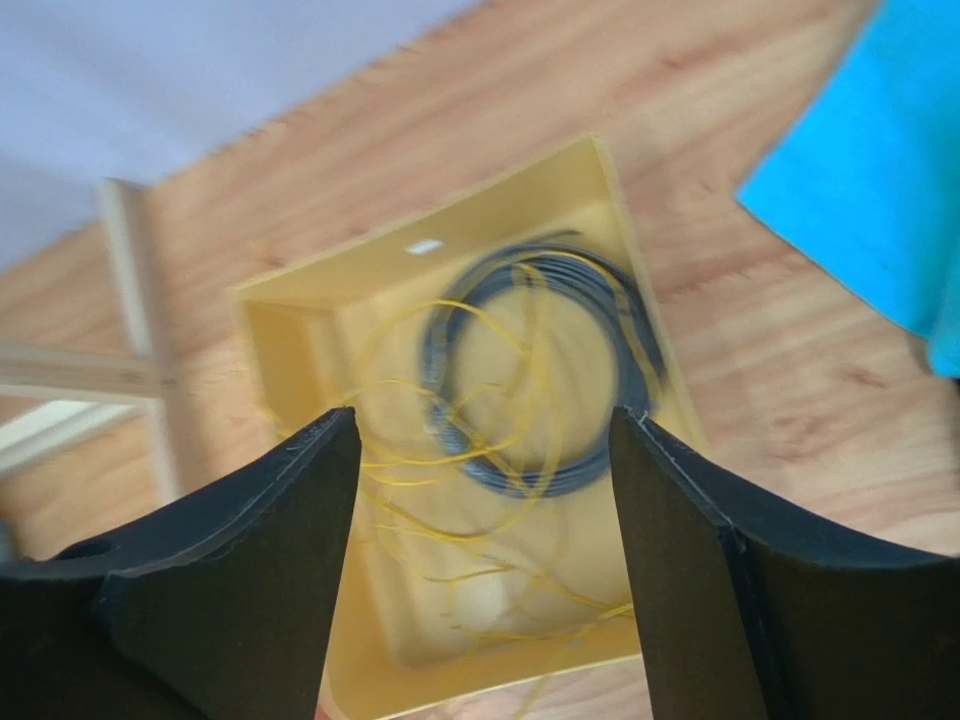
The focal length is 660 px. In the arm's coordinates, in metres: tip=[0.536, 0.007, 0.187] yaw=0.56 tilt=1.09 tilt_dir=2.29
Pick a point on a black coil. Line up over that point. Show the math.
Black coil: at (612, 339)
Going straight down, the gripper lands at: (589, 450)
Gap right in the image ≈ 0.012 m
Gap up in the image ≈ 0.051 m
Image right, in the arm's axes = (cos(yaw), sin(yaw)) = (cos(0.56), sin(0.56)) = (0.847, 0.531)
Image up, in the arm's axes = (-sin(yaw), cos(yaw)) = (-0.531, 0.847)
Move = gap right · image right + gap up · image up = 0.012 · (0.847, 0.531) + 0.051 · (-0.531, 0.847) = (-0.017, 0.050) m
Target = tip + move = (0.536, 0.007) + (-0.017, 0.050) = (0.519, 0.057) m
Distance to move = √((-0.017)² + 0.050²) = 0.053 m
Lined up to begin with (within 0.02 m)? 0.053 ≥ 0.02, so no
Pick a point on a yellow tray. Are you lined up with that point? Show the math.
Yellow tray: at (276, 331)
Going straight down, the gripper lands at: (589, 450)
Gap right in the image ≈ -0.150 m
Gap up in the image ≈ 0.059 m
Image right, in the arm's axes = (cos(yaw), sin(yaw)) = (cos(0.56), sin(0.56)) = (0.847, 0.531)
Image up, in the arm's axes = (-sin(yaw), cos(yaw)) = (-0.531, 0.847)
Move = gap right · image right + gap up · image up = -0.150 · (0.847, 0.531) + 0.059 · (-0.531, 0.847) = (-0.158, -0.030) m
Target = tip + move = (0.536, 0.007) + (-0.158, -0.030) = (0.378, -0.023) m
Distance to move = √((-0.158)² + (-0.030)²) = 0.161 m
Lined up (within 0.02 m)? 0.161 ≥ 0.02, so no
